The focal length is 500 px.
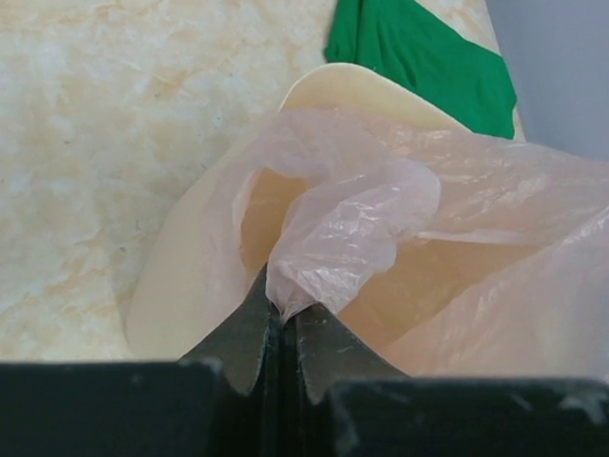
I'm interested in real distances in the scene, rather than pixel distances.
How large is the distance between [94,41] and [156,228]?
19.2 centimetres

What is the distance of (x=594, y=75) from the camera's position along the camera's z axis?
74.9 cm

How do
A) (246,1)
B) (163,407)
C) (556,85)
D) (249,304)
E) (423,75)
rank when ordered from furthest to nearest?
(556,85), (423,75), (246,1), (249,304), (163,407)

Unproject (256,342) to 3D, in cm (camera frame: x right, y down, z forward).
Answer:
(-0.9, 2.1, 9.3)

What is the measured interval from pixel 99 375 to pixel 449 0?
824 mm

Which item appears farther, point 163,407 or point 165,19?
point 165,19

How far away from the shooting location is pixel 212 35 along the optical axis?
53.5 cm

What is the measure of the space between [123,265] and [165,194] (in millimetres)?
79

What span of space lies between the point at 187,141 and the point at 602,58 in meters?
0.620

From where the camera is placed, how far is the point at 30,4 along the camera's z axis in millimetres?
446

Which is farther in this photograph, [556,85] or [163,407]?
[556,85]

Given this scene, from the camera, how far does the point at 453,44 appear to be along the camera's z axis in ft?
2.304

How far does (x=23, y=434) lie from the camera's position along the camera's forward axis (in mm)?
32

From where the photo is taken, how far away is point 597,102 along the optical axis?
2.470 ft

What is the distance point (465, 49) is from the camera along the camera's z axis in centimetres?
70.7

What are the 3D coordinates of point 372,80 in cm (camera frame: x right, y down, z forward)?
(3.9, -8.5, 28.6)

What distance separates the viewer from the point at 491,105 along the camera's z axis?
0.708 metres
